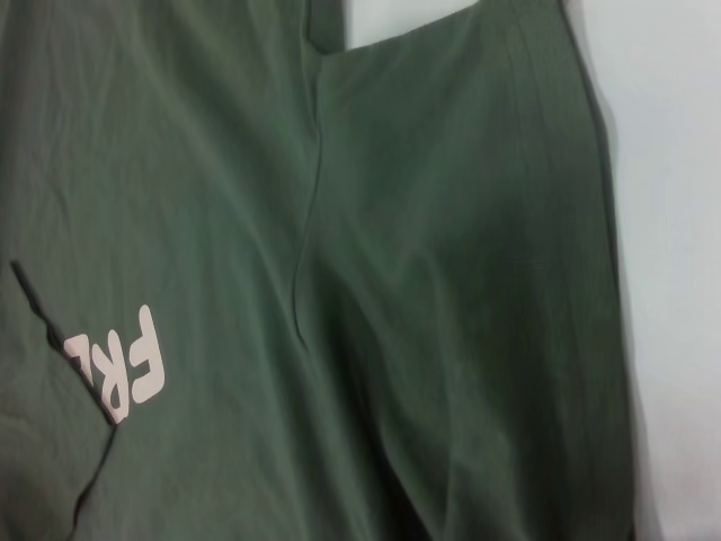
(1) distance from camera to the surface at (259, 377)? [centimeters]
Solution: 29.3 centimeters
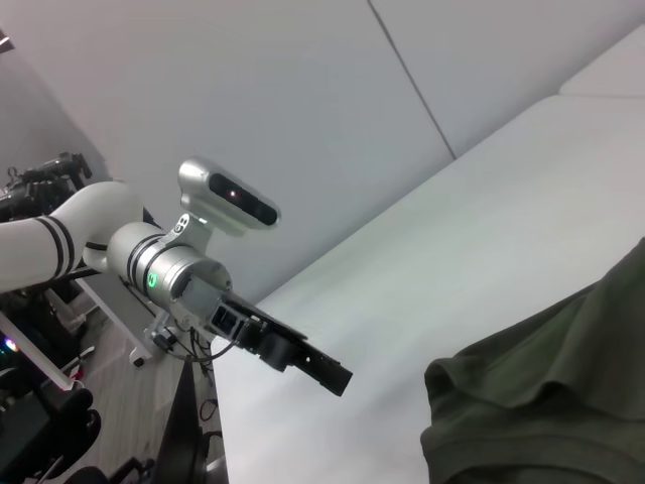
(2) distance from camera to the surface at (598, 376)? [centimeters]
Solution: 38.7 centimeters
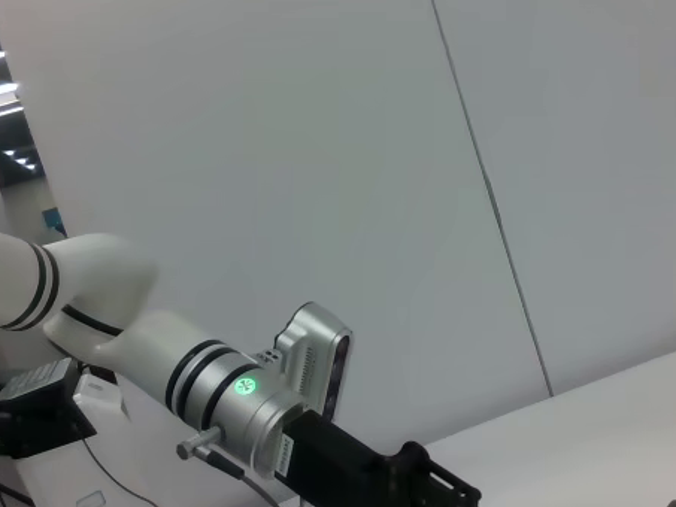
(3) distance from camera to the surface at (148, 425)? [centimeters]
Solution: 83.4 centimeters
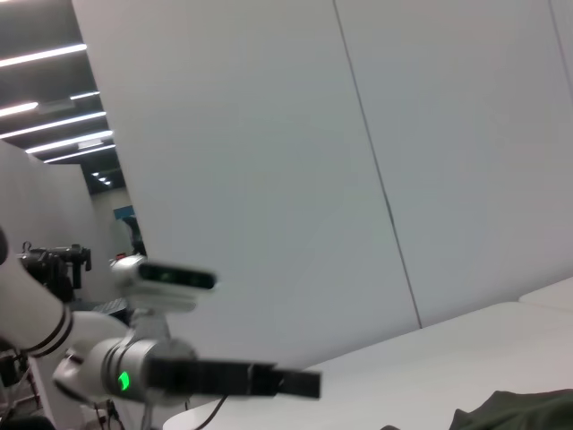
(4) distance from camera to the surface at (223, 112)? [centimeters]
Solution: 85.5 centimeters
